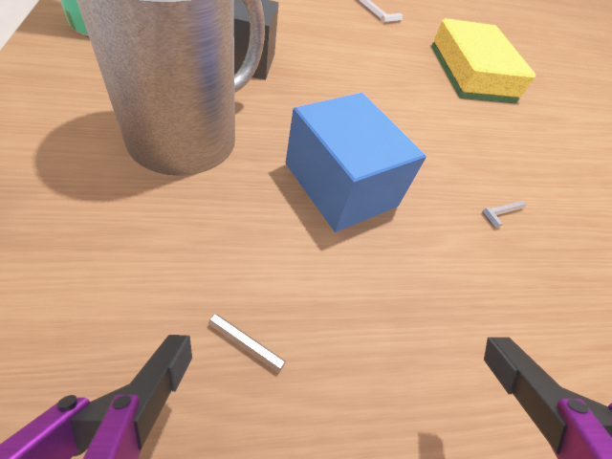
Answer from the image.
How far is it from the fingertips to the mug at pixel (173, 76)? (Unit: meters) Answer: 0.148m
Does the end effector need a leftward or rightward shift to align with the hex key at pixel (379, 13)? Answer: right
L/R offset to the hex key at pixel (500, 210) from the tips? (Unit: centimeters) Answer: 12.2cm to the right
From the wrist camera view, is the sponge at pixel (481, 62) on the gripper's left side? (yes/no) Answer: no
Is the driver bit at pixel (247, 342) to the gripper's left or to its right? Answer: left
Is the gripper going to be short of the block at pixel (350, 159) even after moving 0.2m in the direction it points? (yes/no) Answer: no
